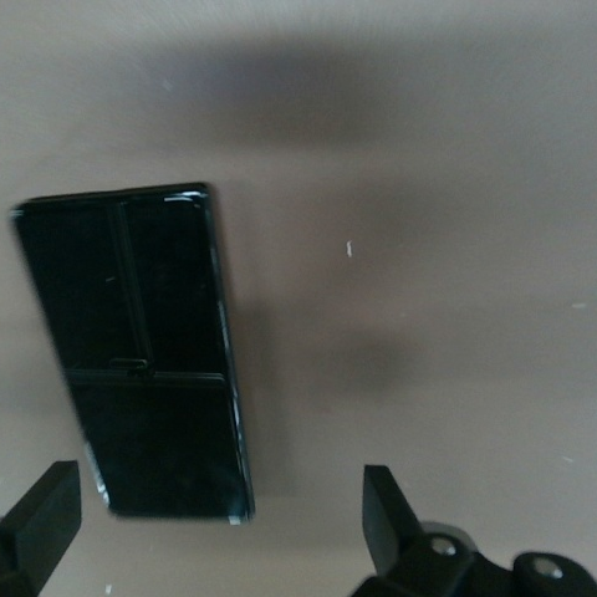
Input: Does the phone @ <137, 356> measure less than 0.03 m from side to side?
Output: no
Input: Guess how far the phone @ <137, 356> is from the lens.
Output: 19.2 cm
